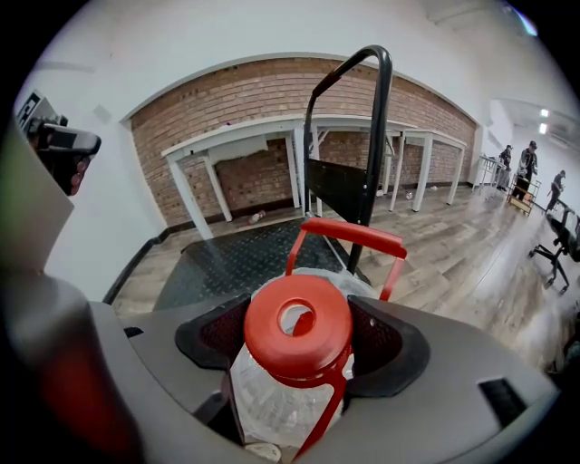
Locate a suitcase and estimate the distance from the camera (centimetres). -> no suitcase in this image
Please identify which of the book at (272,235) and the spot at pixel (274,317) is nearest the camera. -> no book in view
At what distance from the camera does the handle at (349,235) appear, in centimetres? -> 12 cm
